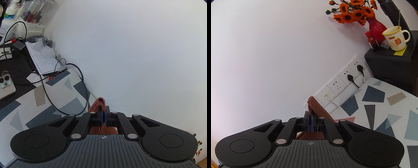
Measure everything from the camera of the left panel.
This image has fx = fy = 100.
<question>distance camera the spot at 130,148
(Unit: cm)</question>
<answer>4.7</answer>
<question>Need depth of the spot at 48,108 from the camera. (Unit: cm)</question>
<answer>28.6</answer>
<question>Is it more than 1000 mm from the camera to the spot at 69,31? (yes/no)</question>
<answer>No.</answer>
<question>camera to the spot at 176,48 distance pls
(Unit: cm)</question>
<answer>32.7</answer>
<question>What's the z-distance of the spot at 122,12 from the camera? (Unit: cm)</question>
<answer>33.6</answer>
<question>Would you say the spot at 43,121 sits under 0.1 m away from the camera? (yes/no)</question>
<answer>No.</answer>
